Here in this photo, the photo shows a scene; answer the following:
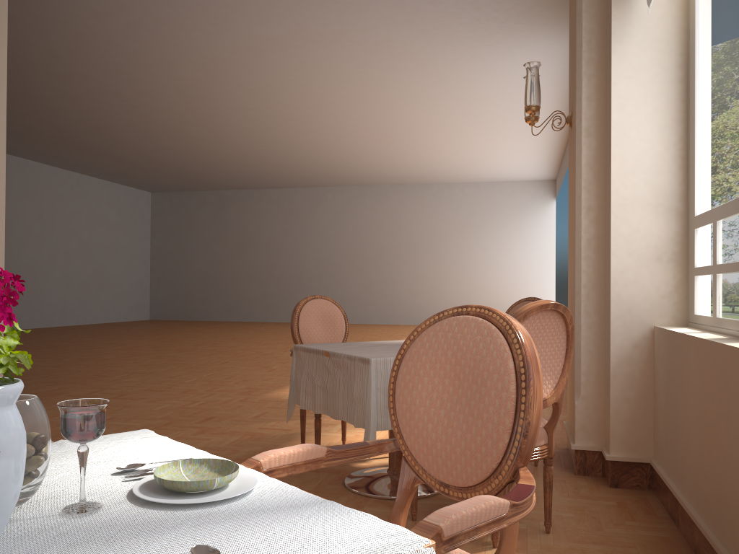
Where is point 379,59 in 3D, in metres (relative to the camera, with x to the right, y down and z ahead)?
(0.14, -2.96, 8.41)

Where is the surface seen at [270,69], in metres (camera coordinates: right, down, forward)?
(-1.36, -2.97, 8.82)

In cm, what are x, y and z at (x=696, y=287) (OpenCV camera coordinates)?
(151, 1, 295)

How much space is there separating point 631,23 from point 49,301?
15746mm

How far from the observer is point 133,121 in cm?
1160

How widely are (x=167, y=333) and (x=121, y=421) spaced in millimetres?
9603

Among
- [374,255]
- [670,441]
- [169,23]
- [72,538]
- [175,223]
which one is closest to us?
[72,538]

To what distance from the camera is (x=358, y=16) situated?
7101mm

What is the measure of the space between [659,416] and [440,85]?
7.40 metres

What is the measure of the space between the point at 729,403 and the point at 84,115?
11545 millimetres

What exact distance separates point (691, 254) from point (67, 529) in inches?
116

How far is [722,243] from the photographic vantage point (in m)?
2.57

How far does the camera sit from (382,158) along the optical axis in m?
14.7

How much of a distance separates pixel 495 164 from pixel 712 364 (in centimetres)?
1367

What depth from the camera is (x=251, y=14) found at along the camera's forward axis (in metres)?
7.07

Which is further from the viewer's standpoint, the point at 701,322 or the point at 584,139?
the point at 584,139

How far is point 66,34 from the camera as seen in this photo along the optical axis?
7.64 meters

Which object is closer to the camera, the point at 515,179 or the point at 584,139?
the point at 584,139

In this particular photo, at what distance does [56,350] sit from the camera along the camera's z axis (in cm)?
996

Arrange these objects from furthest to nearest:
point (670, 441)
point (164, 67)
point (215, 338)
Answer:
point (215, 338), point (164, 67), point (670, 441)

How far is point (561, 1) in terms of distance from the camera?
22.0 ft

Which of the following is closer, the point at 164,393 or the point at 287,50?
the point at 164,393

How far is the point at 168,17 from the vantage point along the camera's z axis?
716 cm
